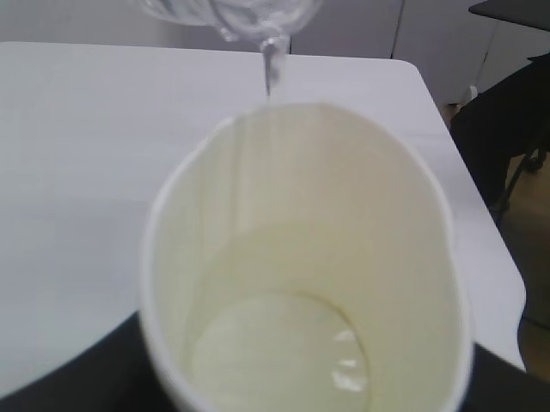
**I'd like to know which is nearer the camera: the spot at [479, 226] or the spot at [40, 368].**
spot at [40, 368]

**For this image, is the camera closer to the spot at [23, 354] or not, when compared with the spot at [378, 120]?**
yes

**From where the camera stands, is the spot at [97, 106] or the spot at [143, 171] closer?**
spot at [143, 171]

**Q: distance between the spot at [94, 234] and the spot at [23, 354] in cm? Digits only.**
9.6

